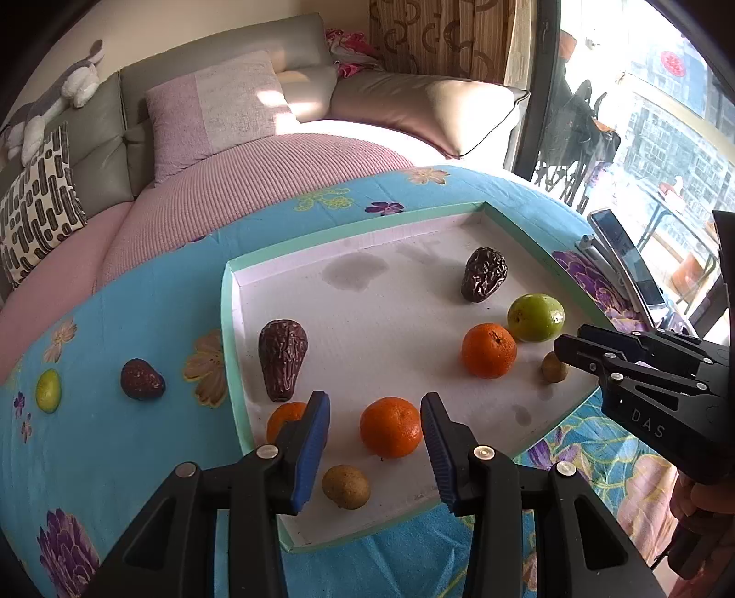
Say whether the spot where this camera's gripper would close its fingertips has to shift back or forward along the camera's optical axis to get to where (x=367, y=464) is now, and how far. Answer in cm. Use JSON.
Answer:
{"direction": "forward", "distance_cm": 2.6}

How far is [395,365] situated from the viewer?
19.8cm

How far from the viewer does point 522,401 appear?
17.9cm

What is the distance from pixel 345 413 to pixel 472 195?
0.347 meters

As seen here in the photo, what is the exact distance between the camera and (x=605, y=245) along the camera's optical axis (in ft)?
0.796

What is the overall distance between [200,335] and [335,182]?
317 mm

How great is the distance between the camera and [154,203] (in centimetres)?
40.6

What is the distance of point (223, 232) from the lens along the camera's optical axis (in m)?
0.309

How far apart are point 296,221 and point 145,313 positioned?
0.207 metres

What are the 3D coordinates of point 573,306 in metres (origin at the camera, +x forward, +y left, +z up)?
(0.223, -0.195, 0.017)

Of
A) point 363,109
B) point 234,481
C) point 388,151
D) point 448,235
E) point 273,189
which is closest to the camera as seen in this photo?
point 234,481

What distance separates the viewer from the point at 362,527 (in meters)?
0.133

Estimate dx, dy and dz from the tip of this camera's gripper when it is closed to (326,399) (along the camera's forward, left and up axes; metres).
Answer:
(-0.015, 0.019, 0.003)

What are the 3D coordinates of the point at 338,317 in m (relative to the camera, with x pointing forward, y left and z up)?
(0.223, 0.027, 0.005)

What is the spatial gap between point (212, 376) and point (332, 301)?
0.385 feet

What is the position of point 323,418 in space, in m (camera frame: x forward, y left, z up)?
(0.108, 0.020, -0.038)

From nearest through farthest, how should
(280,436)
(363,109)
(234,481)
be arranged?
1. (234,481)
2. (280,436)
3. (363,109)

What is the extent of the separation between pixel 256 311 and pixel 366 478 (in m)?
0.163

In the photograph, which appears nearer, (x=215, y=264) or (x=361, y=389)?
(x=361, y=389)

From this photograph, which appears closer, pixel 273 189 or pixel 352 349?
pixel 352 349

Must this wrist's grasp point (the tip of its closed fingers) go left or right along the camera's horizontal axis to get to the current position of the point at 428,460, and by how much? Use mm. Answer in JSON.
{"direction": "right", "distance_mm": 35}

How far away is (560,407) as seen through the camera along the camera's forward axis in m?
0.174

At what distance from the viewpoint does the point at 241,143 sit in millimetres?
542

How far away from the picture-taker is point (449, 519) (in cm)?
13.4

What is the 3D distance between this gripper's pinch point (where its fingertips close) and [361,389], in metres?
0.057

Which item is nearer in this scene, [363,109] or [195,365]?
[195,365]

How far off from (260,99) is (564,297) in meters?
0.787
